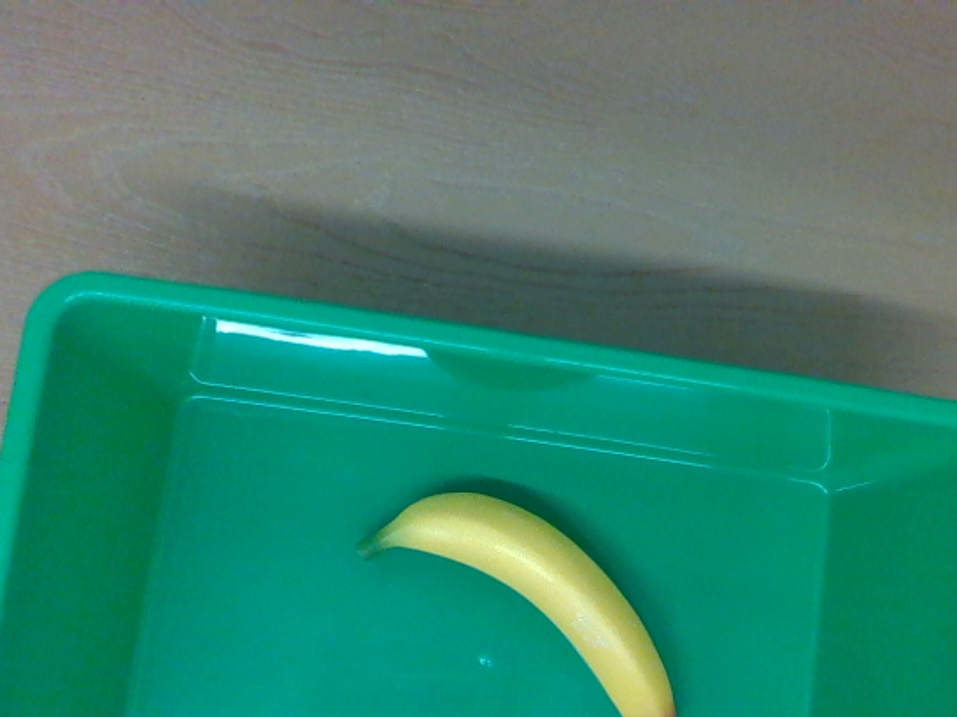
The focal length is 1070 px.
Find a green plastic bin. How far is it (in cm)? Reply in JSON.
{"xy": [197, 640], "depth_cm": 53.6}
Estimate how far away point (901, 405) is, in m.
0.44
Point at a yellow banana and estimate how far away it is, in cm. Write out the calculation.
Location: (486, 533)
Opposite edges: (409, 509), (667, 678)
Size in the image = √((667 − 409)² + (678 − 509)²) = 308 px
True size ≈ 15.2 cm
Depth = focal length × true size ÷ size in the image = 1070 × 15.2 ÷ 308 = 52.8 cm
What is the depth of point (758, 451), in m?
0.54
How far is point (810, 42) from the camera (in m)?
0.59
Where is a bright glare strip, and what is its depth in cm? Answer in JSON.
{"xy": [333, 342], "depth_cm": 44.7}
